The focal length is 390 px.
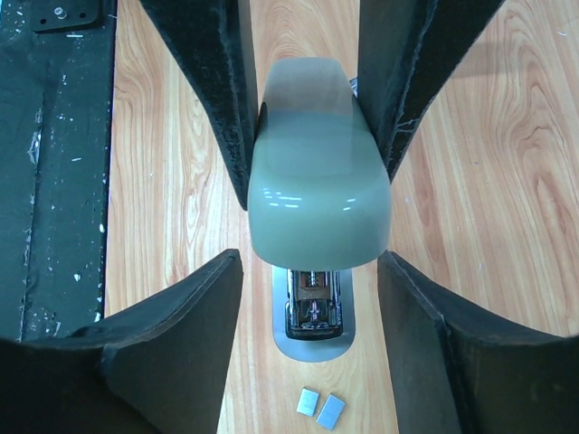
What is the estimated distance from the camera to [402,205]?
0.306 metres

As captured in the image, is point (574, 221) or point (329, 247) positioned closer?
point (329, 247)

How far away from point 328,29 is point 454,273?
0.244 metres

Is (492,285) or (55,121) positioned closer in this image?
(492,285)

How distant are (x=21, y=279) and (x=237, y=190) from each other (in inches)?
12.27

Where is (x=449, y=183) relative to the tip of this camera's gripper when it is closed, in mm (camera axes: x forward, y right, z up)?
(156, 127, 44)

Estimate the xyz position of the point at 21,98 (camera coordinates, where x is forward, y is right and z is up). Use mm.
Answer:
(375, -252, 112)

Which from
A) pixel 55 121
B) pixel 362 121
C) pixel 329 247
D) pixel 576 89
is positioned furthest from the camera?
pixel 55 121

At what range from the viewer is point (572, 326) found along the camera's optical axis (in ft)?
0.875

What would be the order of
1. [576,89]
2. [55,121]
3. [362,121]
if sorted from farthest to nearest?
[55,121], [576,89], [362,121]

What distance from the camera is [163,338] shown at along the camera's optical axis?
76 millimetres

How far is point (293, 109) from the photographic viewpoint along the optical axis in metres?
0.097

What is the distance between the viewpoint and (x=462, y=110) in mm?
319

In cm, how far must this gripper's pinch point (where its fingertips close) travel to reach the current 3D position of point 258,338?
16.6

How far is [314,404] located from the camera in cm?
27.5

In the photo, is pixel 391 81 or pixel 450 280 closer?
pixel 391 81

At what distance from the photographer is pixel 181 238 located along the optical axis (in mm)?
324

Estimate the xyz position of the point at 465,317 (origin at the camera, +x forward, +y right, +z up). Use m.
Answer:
(0.081, 0.038, -0.021)

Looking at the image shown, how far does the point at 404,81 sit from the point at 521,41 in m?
0.338

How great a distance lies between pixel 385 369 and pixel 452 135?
0.194 metres

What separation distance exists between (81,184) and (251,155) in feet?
1.012

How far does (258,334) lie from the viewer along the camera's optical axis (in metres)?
0.296

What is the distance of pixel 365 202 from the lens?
0.228 feet

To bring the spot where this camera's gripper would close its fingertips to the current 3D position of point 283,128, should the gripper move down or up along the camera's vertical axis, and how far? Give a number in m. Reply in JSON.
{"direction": "up", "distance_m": 0.037}

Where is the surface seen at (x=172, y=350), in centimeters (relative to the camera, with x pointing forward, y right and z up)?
(8.0, -2.4, -2.7)

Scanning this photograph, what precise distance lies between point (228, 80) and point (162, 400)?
6.2 cm

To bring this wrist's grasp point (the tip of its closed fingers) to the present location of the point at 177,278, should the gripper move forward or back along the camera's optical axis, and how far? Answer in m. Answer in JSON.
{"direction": "forward", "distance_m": 0.166}
